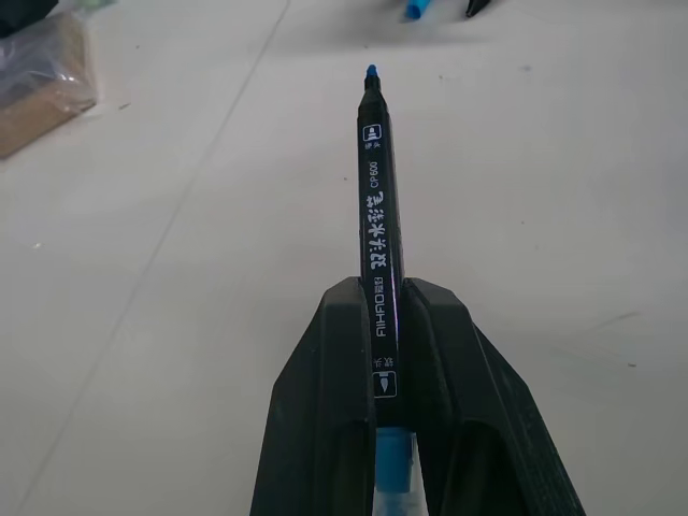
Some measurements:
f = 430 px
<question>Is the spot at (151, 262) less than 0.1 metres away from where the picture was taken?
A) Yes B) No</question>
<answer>B</answer>
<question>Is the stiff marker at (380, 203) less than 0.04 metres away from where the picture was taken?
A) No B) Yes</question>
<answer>A</answer>
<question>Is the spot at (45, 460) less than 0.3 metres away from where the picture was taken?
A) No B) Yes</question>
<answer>B</answer>
